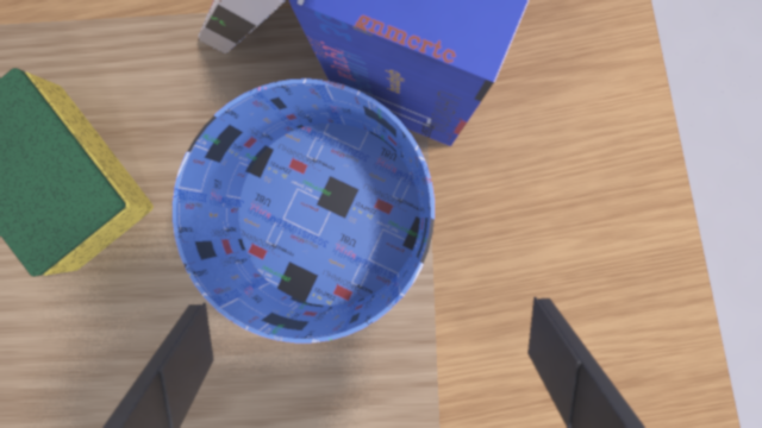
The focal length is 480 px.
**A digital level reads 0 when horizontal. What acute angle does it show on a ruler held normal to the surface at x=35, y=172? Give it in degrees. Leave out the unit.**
90

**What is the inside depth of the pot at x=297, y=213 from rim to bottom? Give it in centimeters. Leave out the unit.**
8

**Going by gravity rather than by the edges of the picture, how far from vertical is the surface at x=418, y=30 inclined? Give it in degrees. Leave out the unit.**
90

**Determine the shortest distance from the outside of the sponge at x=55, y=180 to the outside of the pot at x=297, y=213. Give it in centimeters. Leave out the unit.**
5

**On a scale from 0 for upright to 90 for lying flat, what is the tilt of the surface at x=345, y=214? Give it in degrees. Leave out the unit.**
90

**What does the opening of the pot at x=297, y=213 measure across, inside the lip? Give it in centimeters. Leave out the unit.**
11

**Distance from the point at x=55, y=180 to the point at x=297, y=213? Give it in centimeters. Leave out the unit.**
13

